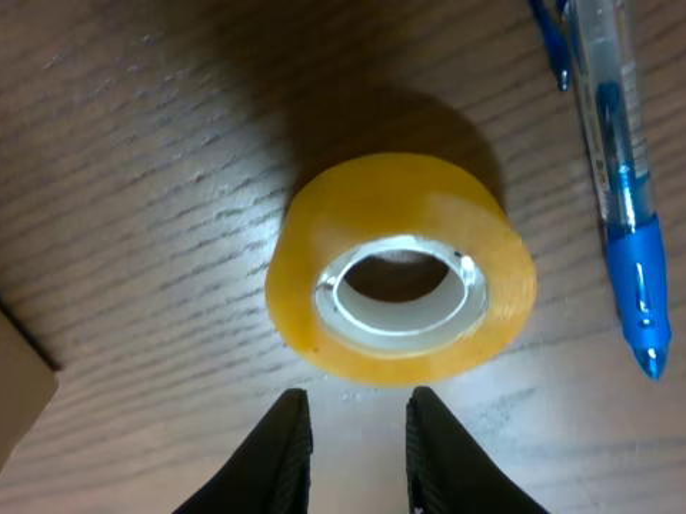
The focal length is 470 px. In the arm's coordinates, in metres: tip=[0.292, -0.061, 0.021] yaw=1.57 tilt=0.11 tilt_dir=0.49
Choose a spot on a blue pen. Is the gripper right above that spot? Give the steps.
Blue pen: at (629, 207)
Where the gripper would land: (353, 368)
Gap right in the picture ≈ 0.060 m
Gap up in the picture ≈ 0.037 m
Picture right, in the arm's axes = (cos(yaw), sin(yaw)) = (cos(1.57), sin(1.57)) = (0.001, 1.000)
Picture up, in the arm's axes = (-sin(yaw), cos(yaw)) = (-1.000, 0.001)
Move = gap right × picture right + gap up × picture up = 0.060 × (0.001, 1.000) + 0.037 × (-1.000, 0.001) = (-0.037, 0.060) m
Goal = tip + move = (0.292, -0.061) + (-0.037, 0.060) = (0.255, -0.001) m
Distance to move = √((-0.037)² + 0.060²) = 0.070 m
Lined up (within 0.02 m)? 0.070 ≥ 0.02, so no
